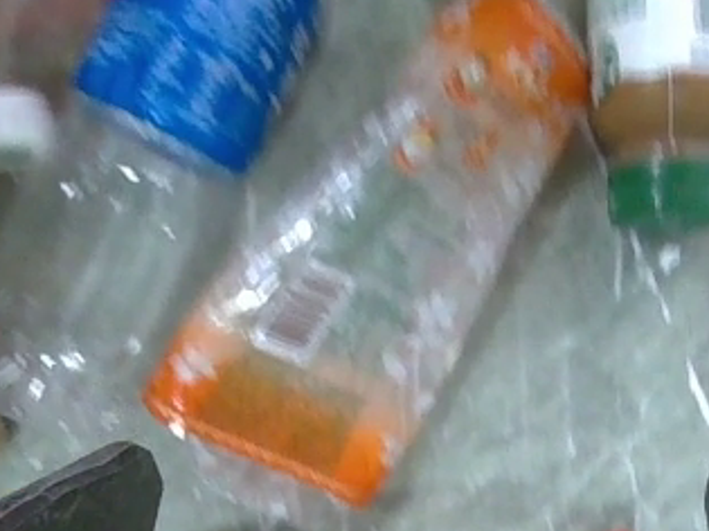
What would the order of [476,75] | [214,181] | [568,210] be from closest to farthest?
1. [476,75]
2. [214,181]
3. [568,210]

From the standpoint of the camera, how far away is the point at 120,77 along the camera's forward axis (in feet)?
1.01

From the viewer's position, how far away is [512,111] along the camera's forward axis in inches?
11.98

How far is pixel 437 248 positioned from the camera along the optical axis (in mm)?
319

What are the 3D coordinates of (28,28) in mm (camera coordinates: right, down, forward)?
(-104, -76, 336)

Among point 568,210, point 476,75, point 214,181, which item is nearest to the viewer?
point 476,75

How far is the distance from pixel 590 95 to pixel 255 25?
0.11 meters

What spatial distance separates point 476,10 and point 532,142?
0.163 feet

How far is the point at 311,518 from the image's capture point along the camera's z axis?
312mm

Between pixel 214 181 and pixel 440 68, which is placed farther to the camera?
pixel 214 181

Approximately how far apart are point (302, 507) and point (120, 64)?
0.15 m

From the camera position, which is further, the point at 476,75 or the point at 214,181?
the point at 214,181

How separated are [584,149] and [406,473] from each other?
0.13 metres

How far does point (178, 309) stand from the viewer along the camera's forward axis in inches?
12.43

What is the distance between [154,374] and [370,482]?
0.254 feet

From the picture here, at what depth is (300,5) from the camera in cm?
32.5

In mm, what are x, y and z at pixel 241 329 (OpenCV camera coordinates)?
(-34, 20, 306)

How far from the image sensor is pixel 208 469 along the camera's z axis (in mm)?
306

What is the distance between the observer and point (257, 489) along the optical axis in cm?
30.8

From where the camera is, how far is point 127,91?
30.6cm

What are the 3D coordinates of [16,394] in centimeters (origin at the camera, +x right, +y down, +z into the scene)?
(-10.1, 4.0, 30.5)

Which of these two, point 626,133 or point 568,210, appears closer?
point 626,133

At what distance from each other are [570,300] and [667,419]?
54mm
